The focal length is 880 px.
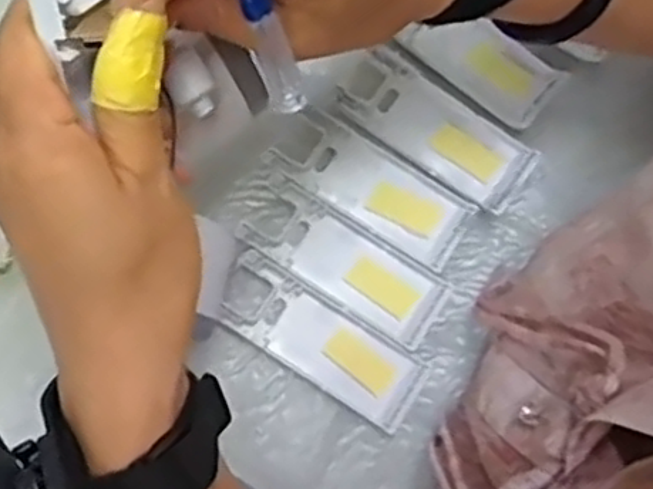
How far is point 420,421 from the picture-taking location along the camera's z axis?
0.433m

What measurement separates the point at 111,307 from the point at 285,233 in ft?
0.625

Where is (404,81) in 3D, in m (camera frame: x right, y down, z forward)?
(0.040, -0.083, 0.450)

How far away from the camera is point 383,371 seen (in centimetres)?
43.5

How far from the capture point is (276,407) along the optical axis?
1.436 ft

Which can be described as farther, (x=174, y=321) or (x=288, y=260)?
(x=288, y=260)

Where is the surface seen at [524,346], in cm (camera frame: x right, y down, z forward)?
(8.5, 4.4, 38.9)

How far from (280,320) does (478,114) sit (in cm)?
14.5

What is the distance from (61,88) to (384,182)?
21.9 cm

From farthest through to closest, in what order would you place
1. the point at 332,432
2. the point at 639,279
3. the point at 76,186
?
the point at 332,432, the point at 639,279, the point at 76,186

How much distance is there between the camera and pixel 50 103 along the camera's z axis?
0.253 metres

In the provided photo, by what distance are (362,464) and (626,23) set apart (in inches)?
9.33

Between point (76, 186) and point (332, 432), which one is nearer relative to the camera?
point (76, 186)

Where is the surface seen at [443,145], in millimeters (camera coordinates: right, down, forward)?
(59, -50, 450)

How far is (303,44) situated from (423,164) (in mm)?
166

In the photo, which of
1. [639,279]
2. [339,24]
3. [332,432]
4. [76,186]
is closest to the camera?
[76,186]

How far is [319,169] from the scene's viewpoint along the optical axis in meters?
0.450

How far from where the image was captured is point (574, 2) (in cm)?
35.5

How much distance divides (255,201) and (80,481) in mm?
197

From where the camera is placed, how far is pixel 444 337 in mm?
445

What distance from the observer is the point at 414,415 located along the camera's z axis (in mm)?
433

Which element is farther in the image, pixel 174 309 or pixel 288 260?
pixel 288 260

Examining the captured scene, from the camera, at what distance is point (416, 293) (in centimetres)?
44.2
